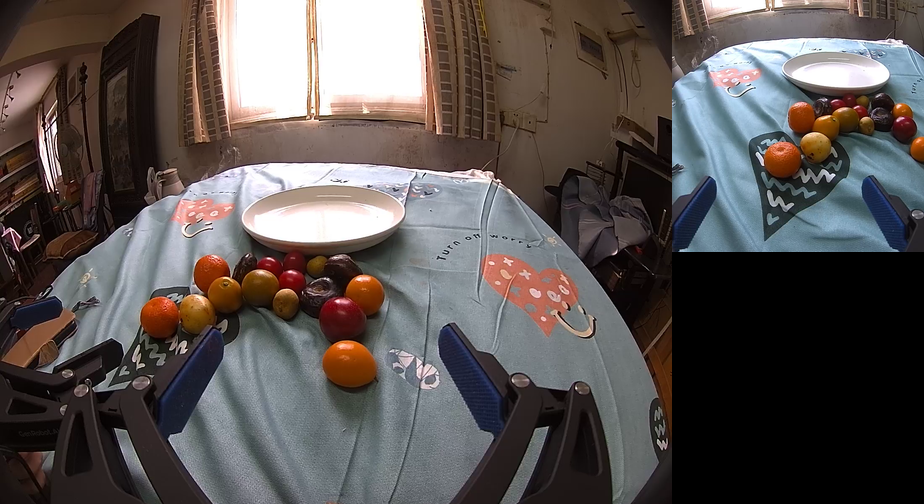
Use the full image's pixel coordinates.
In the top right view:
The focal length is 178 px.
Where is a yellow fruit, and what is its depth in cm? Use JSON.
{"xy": [815, 147], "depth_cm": 21.1}
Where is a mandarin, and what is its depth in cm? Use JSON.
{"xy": [782, 159], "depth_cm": 19.8}
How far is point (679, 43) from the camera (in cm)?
115.6
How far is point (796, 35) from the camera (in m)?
1.14
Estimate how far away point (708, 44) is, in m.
1.09
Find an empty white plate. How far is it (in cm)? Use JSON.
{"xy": [836, 73], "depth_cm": 42.5}
